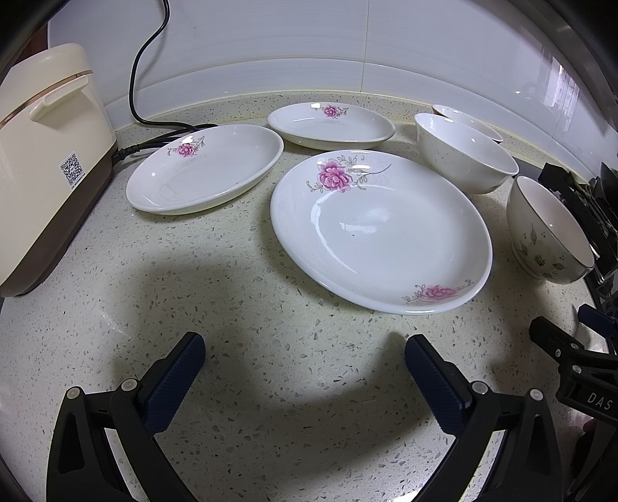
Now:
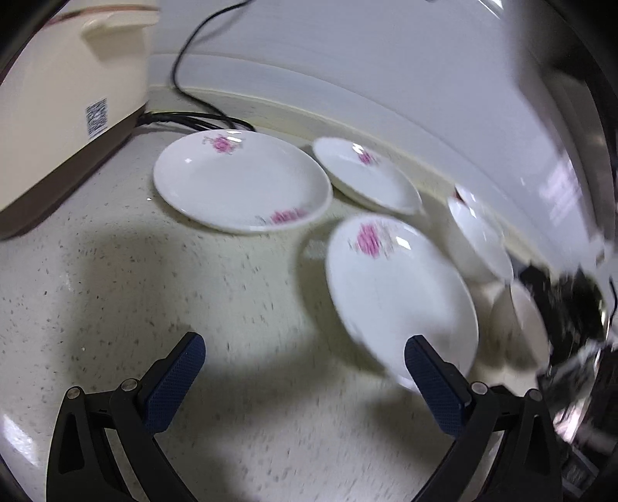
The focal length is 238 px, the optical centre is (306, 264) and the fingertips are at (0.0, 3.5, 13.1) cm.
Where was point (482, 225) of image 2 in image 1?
[466, 129]
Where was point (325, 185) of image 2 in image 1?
[277, 142]
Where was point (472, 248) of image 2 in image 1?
[457, 152]
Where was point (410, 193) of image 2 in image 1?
[382, 125]
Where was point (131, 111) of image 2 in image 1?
[102, 155]
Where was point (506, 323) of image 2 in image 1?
[525, 224]
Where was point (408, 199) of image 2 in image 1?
[381, 131]
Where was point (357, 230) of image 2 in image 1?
[316, 170]
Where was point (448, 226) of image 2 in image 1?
[422, 138]
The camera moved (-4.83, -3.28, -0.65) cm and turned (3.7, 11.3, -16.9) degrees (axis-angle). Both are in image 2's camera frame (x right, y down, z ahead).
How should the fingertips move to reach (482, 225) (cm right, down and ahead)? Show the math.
Same point in image 1: (466, 129)
Lens distortion: too large to triangulate
Estimated depth ≈ 23.0 cm
Right of the camera ≈ 21.7 cm
Down from the camera ≈ -4.8 cm
From the fingertips = (right, down, depth) - fingertips = (21.7, -4.8, 23.0) - (0.0, 3.5, 13.1) = (21.7, -8.3, 9.9) cm
Would the fingertips close on that exact spot? no
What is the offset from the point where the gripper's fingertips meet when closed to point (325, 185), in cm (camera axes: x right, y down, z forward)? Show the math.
Same point in image 1: (277, 142)
Lens distortion: noticeable, but triangulation still works here
Corrected for the turn = (277, 142) rotated by (-3.7, -11.3, 16.9) degrees = (265, 148)
Parallax in x = 265 - 325 = -60 px
Pixels from centre = 265 - 306 = -41 px
Depth = (focal length · move right - pixels from centre · move ahead) / parallax = (238 · (-4.83) - (-41) · (-0.65)) / (-60) = (-1149.54 - 26.65) / (-60) = -1176.19 / (-60) = 19.6 cm
Right of the camera ≈ 1.7 cm
Down from the camera ≈ -6.8 cm
From the fingertips = (right, down, depth) - fingertips = (1.7, -6.8, 19.6) - (0.0, 3.5, 13.1) = (1.7, -10.3, 6.5) cm
Would the fingertips close on that exact spot? no
